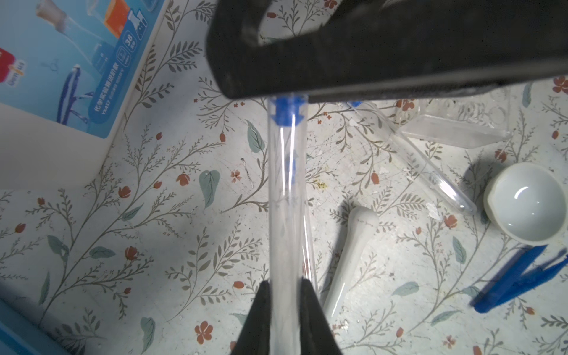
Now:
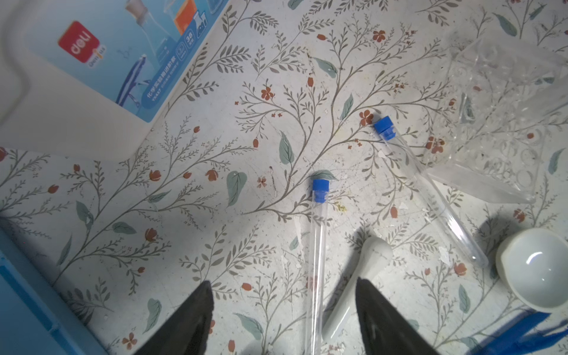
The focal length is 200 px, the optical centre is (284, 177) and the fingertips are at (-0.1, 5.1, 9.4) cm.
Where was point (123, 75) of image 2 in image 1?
[56, 90]
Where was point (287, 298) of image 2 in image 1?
[282, 288]
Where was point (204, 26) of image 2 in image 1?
[145, 26]
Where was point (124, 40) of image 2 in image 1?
[46, 51]
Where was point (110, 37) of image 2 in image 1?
[27, 50]
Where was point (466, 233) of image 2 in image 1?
[451, 184]
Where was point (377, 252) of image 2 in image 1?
[362, 221]
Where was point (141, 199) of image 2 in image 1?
[114, 219]
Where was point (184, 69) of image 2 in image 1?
[133, 75]
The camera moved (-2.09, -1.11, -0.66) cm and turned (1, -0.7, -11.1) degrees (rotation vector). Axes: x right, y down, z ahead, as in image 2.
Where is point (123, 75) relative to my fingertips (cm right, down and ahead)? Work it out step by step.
Match in image 1: (56, 90)
Lens distortion: small
Corrected for the turn = (56, 90) rotated by (-1, 0.7, 11.1) degrees = (84, 54)
Shift in x = 84 - 123 = -39 px
Pixels from centre = 84 - 284 = -200 px
Depth = (focal length * move right - pixels from centre * move ahead) / shift = (200 * (-2.09) - (-200) * (-0.66)) / (-39) = (-418 - 132) / (-39) = -550 / (-39) = 14.1 cm
Right of the camera ~ -11.4 cm
Down from the camera ~ -6.8 cm
From the fingertips = (right, down, depth) - fingertips = (-11.4, -6.8, 14.1) - (-0.1, 5.1, 9.4) = (-11.3, -11.9, 4.7) cm
Is that point where the fingertips would close? no
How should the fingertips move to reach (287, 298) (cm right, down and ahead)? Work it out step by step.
Match in image 1: (282, 288)
Lens distortion: small
Corrected for the turn = (282, 288) rotated by (-1, 0.7, 11.1) degrees = (263, 290)
Shift in x = 263 - 287 = -24 px
Pixels from centre = 263 - 284 = -21 px
Depth = (focal length * move right - pixels from centre * move ahead) / shift = (200 * (-2.09) - (-21) * (-0.66)) / (-24) = (-418 - 13.86) / (-24) = -431.86 / (-24) = 18.0 cm
Right of the camera ~ 0.3 cm
Down from the camera ~ 10.2 cm
From the fingertips = (right, down, depth) - fingertips = (0.3, 10.2, 18.0) - (-0.1, 5.1, 9.4) = (0.4, 5.1, 8.6) cm
Is that point where the fingertips would close? no
